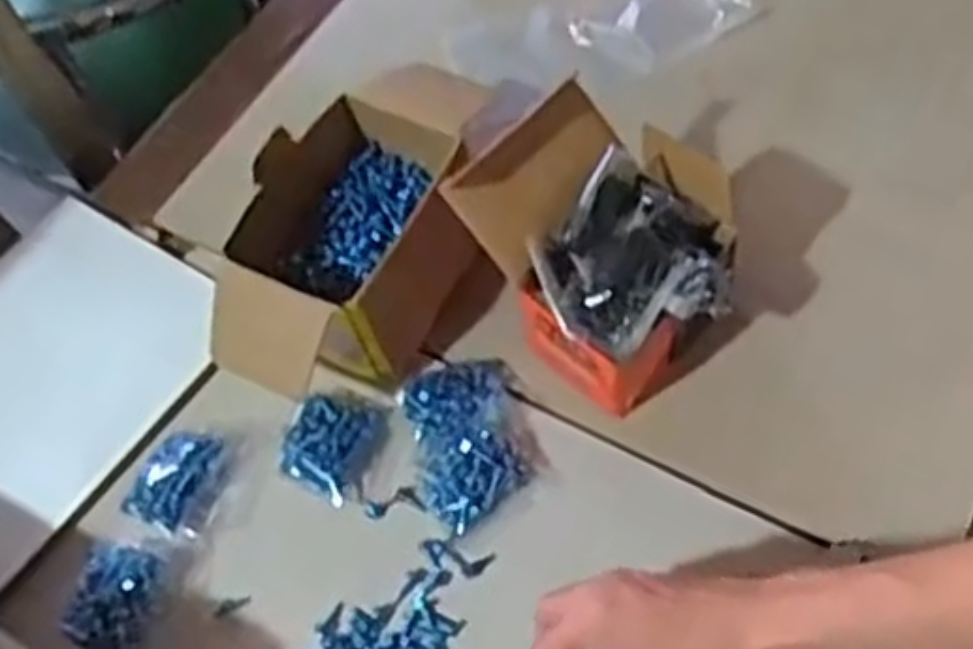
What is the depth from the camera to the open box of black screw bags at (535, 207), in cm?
73.8
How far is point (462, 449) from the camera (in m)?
0.720
